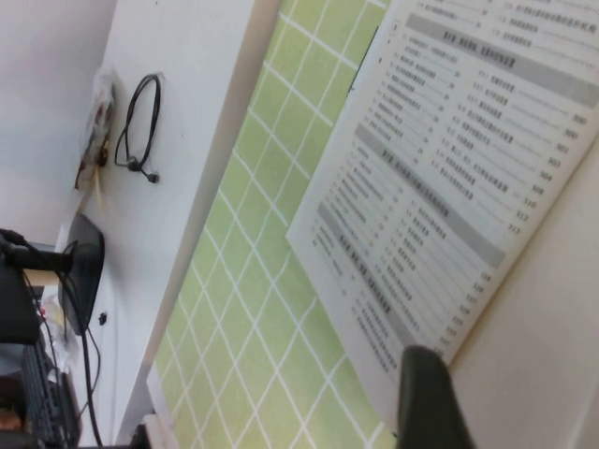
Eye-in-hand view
What's the camera depth reading for the page seen at (x=543, y=309)? A rough figure will do. Spell it out.

twenty-one centimetres

The page seen at (x=543, y=309) to the spot at pixel (x=316, y=147), how far? A rough figure will do. Spell it out.

eighteen centimetres

What's the z-distance of the spot at pixel (x=278, y=140) from the camera? A rough figure will do. Spell it out.

thirty-nine centimetres

More than 37 centimetres between the camera and the spot at pixel (x=73, y=361)?

yep

please estimate depth for the spot at pixel (x=63, y=51)
A rough figure will do. Spell it out.

seventy-eight centimetres

What's the depth to the spot at pixel (x=213, y=337)? A rough figure will do. Spell it out.

forty-four centimetres

